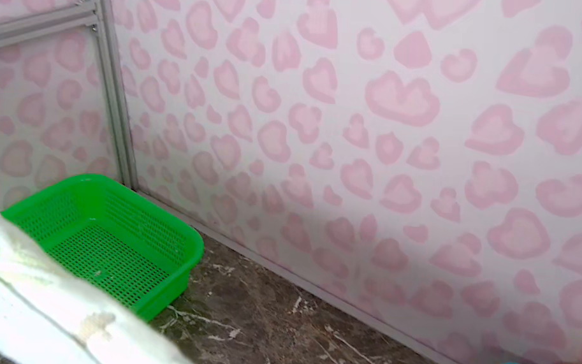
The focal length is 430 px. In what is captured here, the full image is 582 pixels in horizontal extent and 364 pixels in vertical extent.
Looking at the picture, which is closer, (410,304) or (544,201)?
(544,201)

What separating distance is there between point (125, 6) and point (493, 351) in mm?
854

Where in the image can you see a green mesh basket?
(101, 239)

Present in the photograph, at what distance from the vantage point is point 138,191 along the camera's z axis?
1.036 m

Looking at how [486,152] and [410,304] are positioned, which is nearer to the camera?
[486,152]

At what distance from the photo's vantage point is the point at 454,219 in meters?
0.643

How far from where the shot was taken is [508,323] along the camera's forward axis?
0.663 m

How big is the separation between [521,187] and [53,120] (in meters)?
0.817

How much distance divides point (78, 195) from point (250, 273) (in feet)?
1.321

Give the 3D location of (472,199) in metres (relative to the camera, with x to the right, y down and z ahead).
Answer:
(0.243, 0.025, 0.617)

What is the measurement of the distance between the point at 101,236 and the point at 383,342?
59.2cm

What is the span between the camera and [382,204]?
694 mm

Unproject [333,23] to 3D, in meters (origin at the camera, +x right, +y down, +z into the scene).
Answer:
(0.054, -0.204, 0.622)

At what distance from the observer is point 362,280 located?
78.1 centimetres

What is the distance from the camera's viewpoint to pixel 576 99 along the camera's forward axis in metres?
0.514

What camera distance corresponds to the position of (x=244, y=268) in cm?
83.8

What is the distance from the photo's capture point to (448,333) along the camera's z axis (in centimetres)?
72.7
